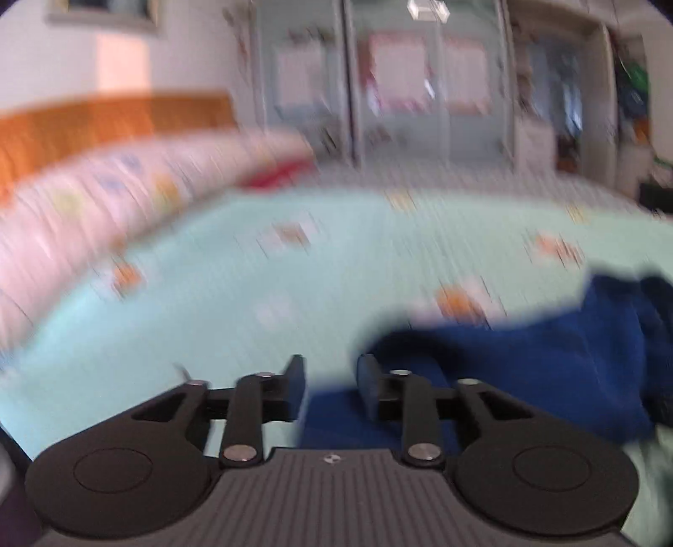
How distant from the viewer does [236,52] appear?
5.809 feet

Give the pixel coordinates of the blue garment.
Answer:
(525, 370)

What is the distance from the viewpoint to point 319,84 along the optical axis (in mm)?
2096

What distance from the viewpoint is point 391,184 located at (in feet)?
3.462

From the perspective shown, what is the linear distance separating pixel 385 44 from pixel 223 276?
2340 millimetres

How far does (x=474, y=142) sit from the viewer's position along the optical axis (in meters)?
2.104

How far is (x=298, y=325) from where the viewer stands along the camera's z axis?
14.91 inches

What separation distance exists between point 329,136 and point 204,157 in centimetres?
178.3

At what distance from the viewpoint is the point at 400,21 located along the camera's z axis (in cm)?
171.7

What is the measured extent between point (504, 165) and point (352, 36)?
1.596 metres

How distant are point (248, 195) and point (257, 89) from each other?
5.998 ft

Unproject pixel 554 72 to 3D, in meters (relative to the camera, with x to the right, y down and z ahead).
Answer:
(2.264, -2.160, 1.990)

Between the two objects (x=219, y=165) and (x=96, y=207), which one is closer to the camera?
(x=96, y=207)

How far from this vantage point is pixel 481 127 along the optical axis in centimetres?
203.5

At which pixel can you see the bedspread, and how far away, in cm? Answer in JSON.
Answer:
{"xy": [210, 303], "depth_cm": 43.1}

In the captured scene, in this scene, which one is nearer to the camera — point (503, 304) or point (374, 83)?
point (503, 304)

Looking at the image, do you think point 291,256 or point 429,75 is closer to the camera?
point 291,256

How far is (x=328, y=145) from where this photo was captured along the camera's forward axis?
2.346 meters

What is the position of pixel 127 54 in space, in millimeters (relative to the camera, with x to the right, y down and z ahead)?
(-925, -1052, 892)
